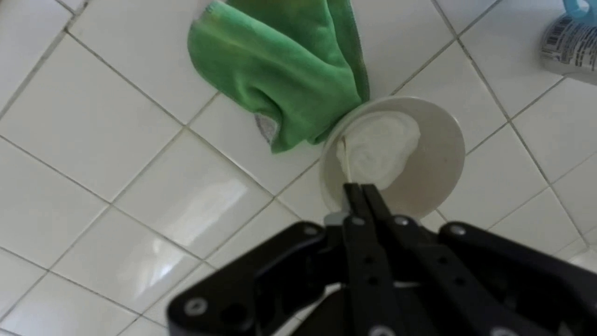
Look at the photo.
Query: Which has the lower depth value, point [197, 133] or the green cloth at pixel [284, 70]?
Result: the green cloth at pixel [284, 70]
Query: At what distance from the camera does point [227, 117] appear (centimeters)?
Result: approximately 30.7cm
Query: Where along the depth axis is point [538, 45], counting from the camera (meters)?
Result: approximately 0.311m
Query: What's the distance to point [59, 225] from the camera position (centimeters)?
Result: approximately 33.7cm
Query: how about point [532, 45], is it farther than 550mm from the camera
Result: no
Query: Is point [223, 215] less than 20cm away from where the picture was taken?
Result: no
